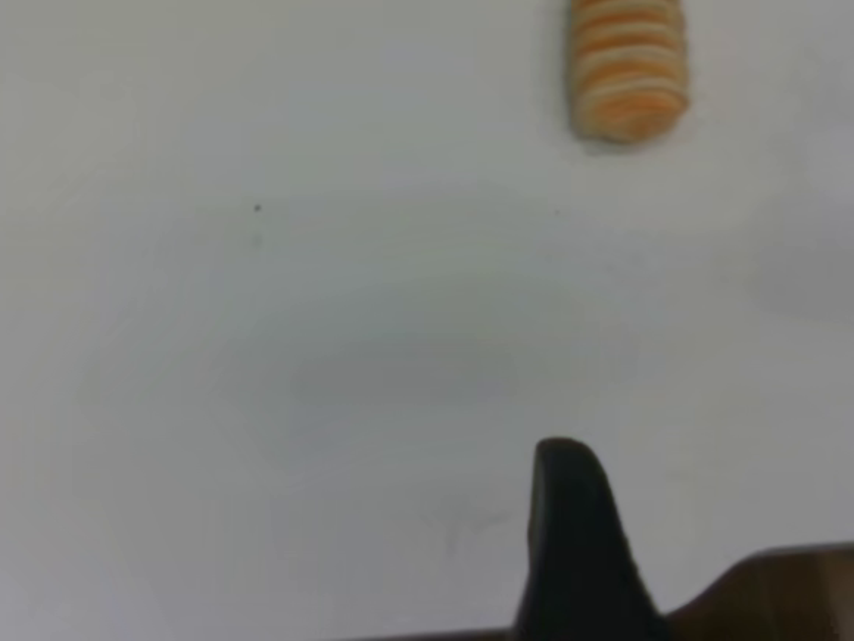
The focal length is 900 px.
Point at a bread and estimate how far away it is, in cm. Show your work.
Location: (626, 28)
Edges: (572, 38), (683, 38)
Span in pixels = 683 - 572 = 111 px
Real span ≈ 5.9 cm
Depth = focal length × real span / span in pixels = 900 × 5.9 / 111 = 47.8 cm
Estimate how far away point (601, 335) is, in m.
0.449
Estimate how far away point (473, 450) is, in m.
0.425
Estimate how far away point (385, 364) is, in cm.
44.7
